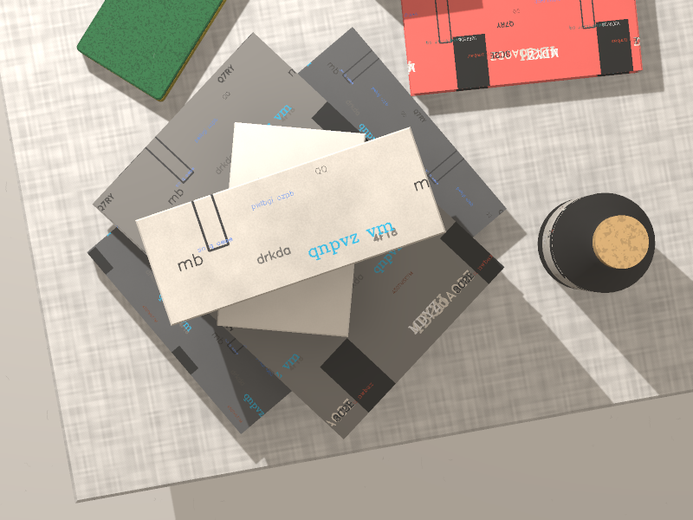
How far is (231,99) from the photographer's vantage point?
1.605m

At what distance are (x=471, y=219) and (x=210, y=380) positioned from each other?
0.197m

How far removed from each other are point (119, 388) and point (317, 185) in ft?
1.169

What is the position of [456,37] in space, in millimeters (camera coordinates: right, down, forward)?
(70, -143, 1626)

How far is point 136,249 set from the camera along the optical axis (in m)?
1.625

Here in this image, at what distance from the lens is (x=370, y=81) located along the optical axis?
5.331ft

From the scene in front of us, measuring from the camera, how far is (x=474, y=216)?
63.98 inches

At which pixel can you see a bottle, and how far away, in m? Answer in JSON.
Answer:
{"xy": [597, 243], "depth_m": 1.419}

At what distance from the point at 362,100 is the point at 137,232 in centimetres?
16.8

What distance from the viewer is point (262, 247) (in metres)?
1.344

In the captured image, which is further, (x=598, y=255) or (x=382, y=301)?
(x=382, y=301)

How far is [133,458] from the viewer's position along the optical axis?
1.650m

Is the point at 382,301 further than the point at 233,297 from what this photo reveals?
Yes

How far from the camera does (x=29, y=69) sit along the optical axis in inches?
64.96

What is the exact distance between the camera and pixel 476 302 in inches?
64.97

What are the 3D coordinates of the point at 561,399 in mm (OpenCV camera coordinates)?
(140, 91, 1650)

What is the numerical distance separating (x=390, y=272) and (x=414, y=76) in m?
0.128
